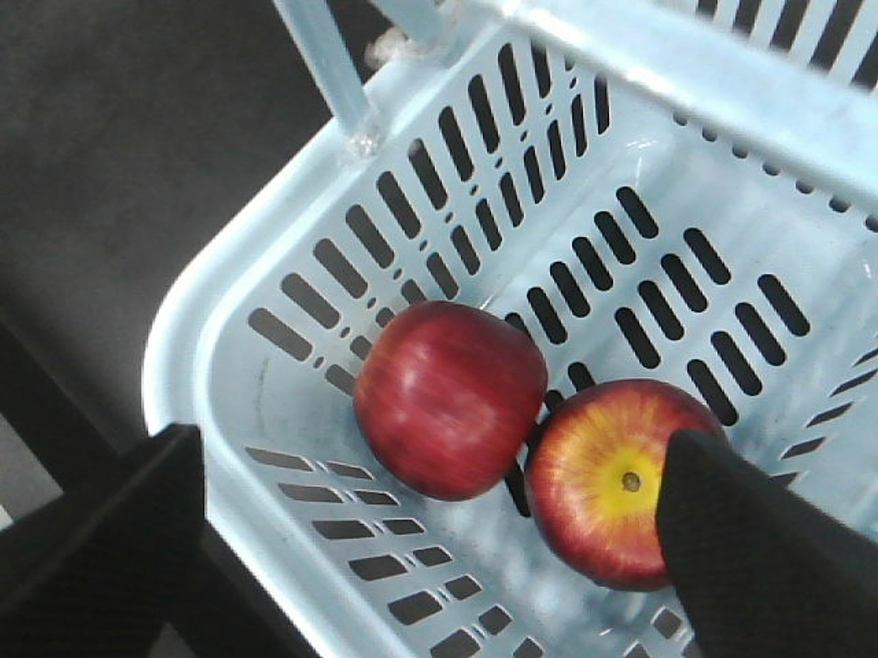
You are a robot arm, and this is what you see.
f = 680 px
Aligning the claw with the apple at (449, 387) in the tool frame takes 0.3 cm to the right and 5.5 cm down.
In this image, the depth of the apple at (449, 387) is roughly 26.8 cm.
